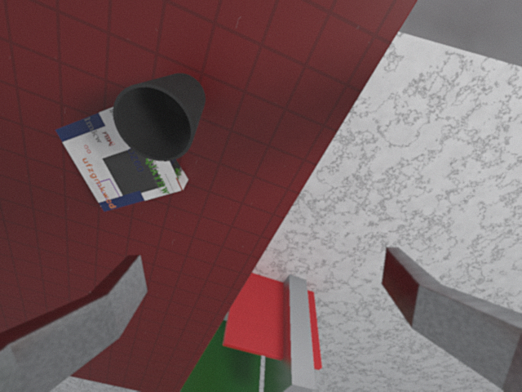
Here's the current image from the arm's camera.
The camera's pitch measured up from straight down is 36°.
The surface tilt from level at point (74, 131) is 12°.
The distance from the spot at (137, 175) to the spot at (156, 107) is 114 mm.
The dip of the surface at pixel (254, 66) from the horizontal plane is 0°.
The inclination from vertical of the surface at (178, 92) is 6°.
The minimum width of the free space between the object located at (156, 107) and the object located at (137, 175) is 27 mm.
